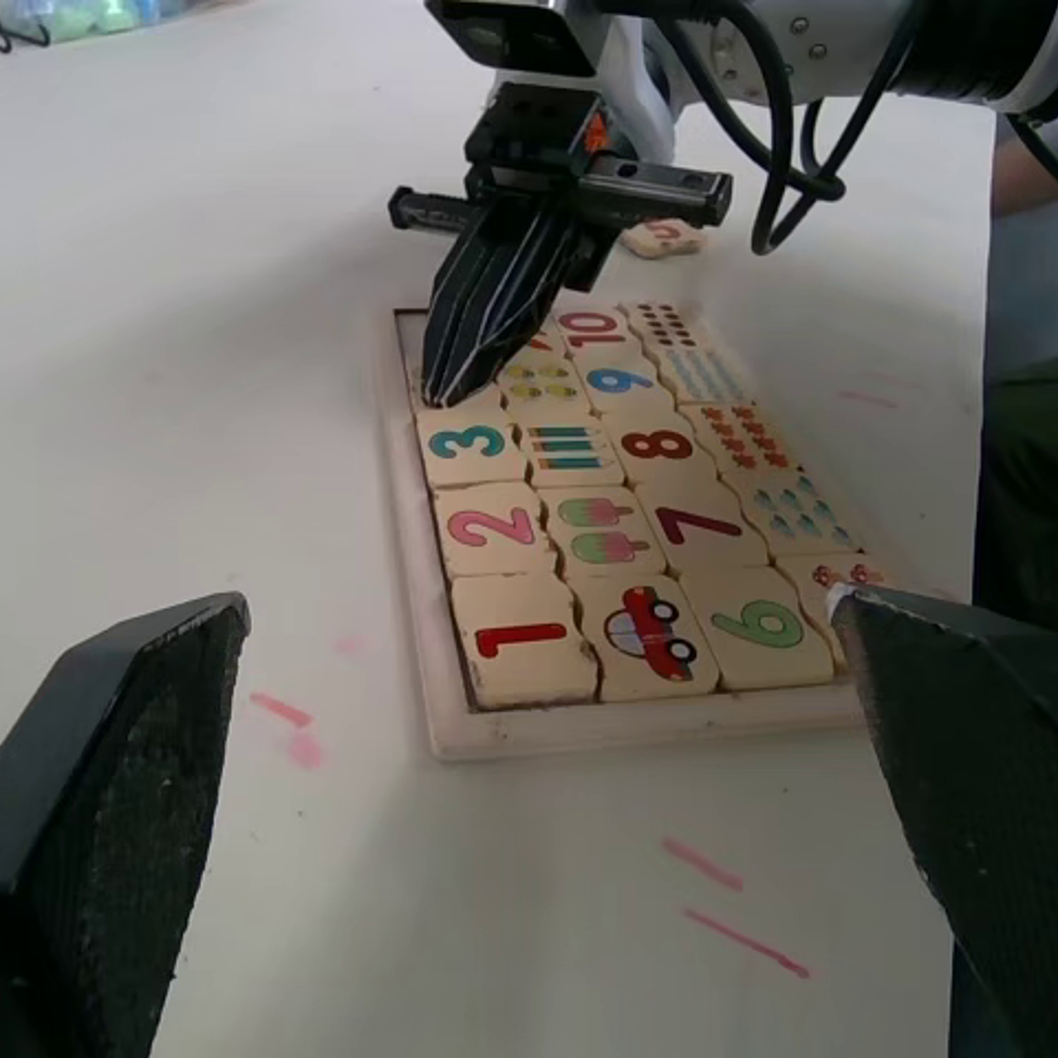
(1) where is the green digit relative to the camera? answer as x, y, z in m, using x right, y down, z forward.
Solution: (0.070, 0.021, 0.205)
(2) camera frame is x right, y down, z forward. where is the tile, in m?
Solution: (0.015, 0.027, 0.190)
